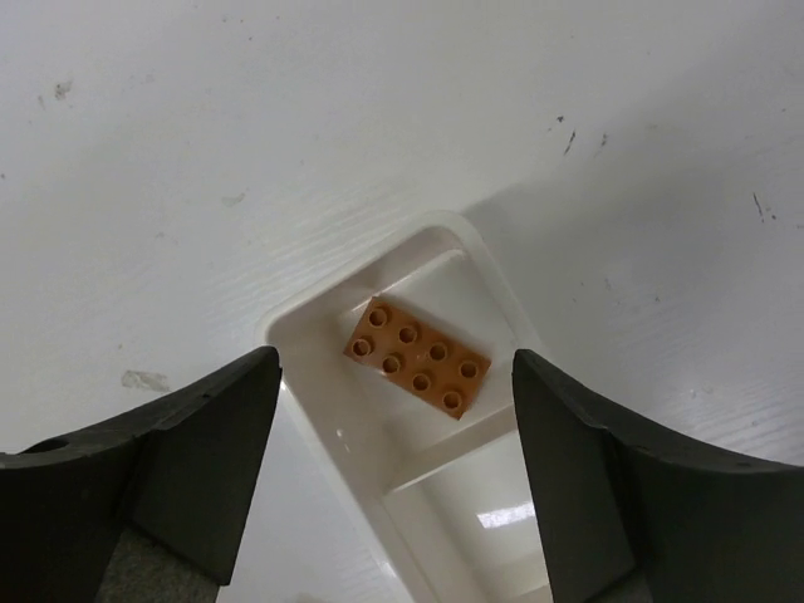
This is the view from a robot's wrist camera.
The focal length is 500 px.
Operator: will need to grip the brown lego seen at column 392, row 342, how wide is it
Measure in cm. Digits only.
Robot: 3.1
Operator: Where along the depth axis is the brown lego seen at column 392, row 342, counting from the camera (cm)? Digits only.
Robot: 23.5
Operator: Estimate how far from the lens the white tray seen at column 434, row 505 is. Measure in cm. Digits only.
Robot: 24.9
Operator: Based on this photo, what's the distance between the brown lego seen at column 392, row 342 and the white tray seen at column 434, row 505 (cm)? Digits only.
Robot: 8.8
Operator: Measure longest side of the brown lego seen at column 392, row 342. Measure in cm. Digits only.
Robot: 6.4
